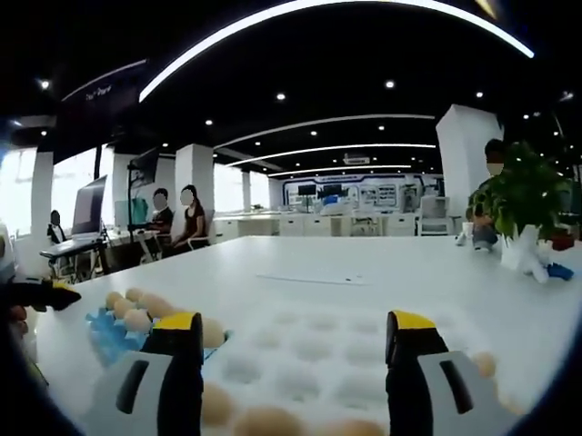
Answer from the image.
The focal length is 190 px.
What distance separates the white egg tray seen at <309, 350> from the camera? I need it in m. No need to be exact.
I'd estimate 0.17 m.
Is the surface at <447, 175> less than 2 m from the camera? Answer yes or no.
no
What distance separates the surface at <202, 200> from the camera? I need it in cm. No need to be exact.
The surface at <202, 200> sits about 449 cm away.
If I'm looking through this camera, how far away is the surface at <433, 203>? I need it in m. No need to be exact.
Estimated at 2.20 m.
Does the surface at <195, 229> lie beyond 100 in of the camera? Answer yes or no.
no
